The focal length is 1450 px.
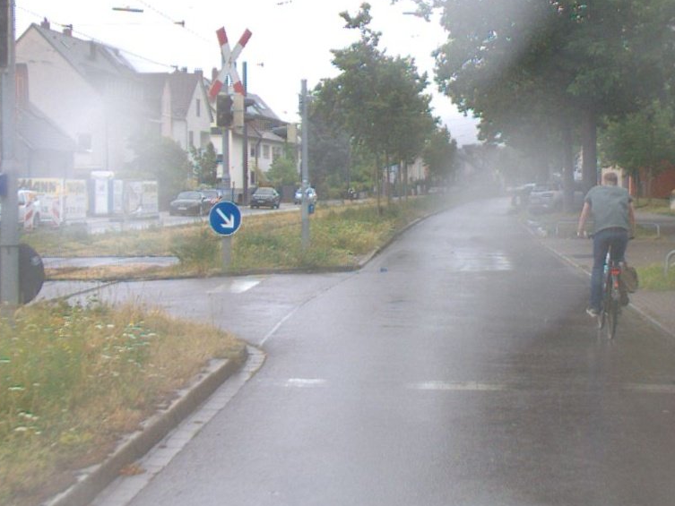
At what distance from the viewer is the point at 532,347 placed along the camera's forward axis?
1450cm

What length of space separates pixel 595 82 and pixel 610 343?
89.0 ft

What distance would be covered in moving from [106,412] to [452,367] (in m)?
4.53

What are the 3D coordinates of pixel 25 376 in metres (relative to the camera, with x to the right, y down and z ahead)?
(-1.91, 0.72, 9.19)

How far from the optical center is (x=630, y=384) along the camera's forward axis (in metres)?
15.1

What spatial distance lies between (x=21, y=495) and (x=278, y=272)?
18.9 m

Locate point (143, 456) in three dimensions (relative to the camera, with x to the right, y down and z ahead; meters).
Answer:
(-1.08, 1.09, 8.34)

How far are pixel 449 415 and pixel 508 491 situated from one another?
2584 millimetres

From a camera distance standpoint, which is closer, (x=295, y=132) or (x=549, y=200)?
(x=295, y=132)

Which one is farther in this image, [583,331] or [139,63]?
[139,63]

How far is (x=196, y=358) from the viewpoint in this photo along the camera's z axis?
471 inches

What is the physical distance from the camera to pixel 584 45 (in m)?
41.7

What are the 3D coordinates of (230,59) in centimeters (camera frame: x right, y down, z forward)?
(-191, -332, 2618)

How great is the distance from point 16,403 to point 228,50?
17.6 m

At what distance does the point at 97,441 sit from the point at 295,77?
18402 millimetres

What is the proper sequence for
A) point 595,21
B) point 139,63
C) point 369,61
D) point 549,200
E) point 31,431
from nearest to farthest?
point 31,431 < point 139,63 < point 595,21 < point 369,61 < point 549,200

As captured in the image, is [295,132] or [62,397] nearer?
[62,397]

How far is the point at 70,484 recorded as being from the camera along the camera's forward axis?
279 inches

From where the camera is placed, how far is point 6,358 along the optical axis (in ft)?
29.8

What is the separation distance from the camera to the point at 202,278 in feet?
81.7

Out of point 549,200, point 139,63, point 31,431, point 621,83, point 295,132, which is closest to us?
point 31,431

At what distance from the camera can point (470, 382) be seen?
11697 millimetres

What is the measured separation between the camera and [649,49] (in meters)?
40.7
